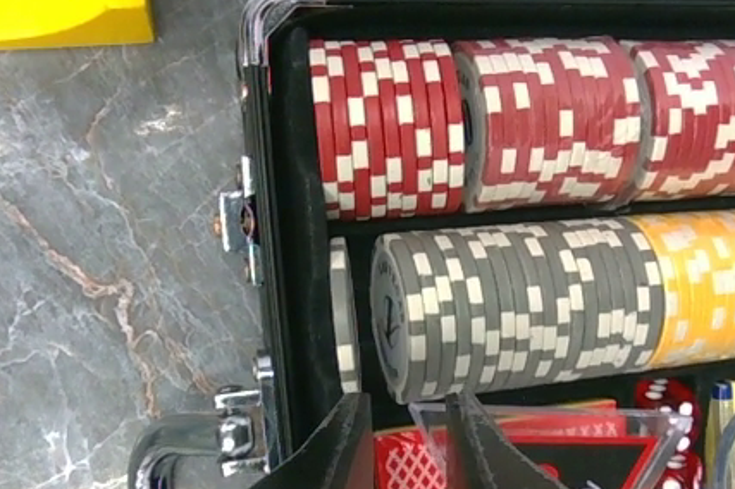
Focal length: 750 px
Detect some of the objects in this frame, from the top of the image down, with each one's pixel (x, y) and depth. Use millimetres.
1. red poker chip: [319, 76]; 151 mm
2. red poker chip: [455, 117]; 157 mm
3. gray poker chip: [339, 276]; 156 mm
4. gray poker chip: [463, 283]; 160 mm
5. gray poker chip: [398, 307]; 159 mm

